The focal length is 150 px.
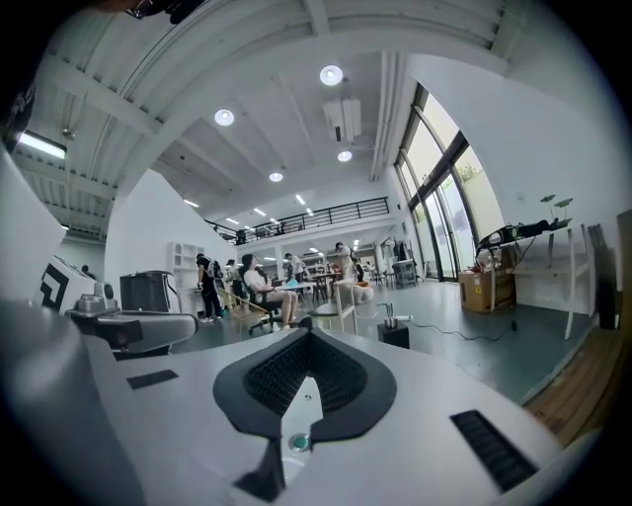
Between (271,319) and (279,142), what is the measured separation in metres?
5.75

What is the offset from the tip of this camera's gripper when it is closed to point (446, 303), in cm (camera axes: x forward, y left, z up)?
(167.8, -204.6, -69.6)

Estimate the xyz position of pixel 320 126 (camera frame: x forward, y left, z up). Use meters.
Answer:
(4.015, -0.227, 4.221)

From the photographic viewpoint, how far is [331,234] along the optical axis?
6.07 metres

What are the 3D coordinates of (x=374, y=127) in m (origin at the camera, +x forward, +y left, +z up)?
(3.835, -2.003, 4.155)

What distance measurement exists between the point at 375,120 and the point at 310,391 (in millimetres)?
5897

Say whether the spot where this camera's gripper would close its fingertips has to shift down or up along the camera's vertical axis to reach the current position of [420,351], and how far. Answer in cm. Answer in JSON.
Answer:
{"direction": "down", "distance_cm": 76.0}

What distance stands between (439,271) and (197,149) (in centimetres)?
886.4

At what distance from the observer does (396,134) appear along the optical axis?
3.53 metres

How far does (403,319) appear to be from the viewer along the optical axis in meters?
1.68

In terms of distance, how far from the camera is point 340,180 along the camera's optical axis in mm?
6538

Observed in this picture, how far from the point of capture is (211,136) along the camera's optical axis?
375.2cm

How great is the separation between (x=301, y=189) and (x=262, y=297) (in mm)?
5904

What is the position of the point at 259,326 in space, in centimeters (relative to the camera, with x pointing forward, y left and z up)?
(220.3, 87.3, -115.4)

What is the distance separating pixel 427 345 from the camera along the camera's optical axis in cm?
102.0

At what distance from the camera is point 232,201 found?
7191 millimetres

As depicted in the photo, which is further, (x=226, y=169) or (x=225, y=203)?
(x=225, y=203)

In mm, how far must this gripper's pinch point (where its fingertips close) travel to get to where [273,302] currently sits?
2164

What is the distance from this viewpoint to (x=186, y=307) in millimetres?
2639

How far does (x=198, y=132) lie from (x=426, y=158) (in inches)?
272.16

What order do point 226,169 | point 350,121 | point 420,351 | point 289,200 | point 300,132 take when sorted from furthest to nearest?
point 289,200
point 226,169
point 300,132
point 350,121
point 420,351

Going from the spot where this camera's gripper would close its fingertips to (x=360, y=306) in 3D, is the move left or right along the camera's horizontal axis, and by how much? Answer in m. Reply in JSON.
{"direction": "right", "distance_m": 0.944}

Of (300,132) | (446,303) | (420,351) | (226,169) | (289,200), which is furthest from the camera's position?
(289,200)

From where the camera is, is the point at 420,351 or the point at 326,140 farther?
the point at 326,140

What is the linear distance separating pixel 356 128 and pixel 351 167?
2.02 meters

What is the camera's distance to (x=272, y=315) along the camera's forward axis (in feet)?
7.20
